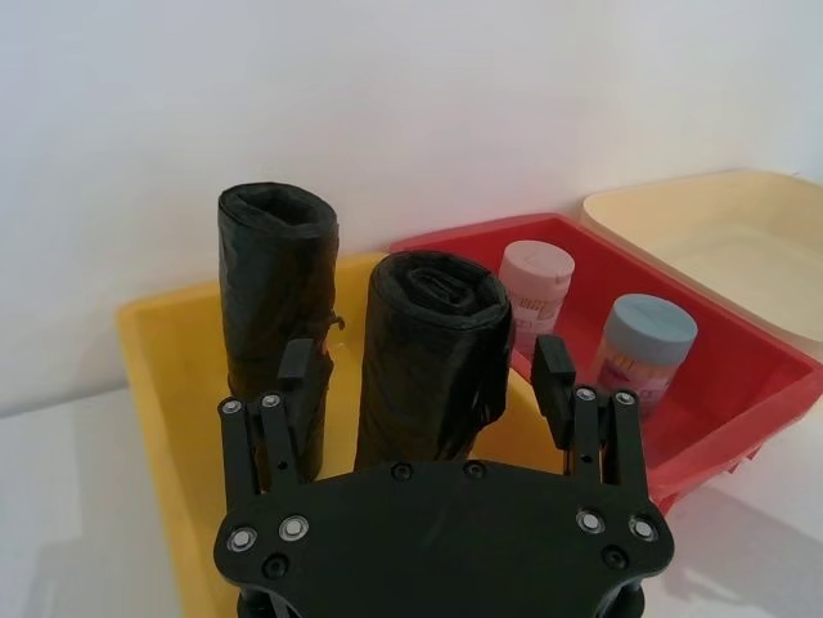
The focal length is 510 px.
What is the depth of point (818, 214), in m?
0.602
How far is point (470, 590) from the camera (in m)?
0.089
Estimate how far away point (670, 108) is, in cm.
51.3
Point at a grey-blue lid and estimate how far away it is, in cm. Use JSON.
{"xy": [650, 328], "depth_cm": 30.4}
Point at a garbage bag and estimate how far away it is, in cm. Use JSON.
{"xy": [439, 312], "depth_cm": 15.5}
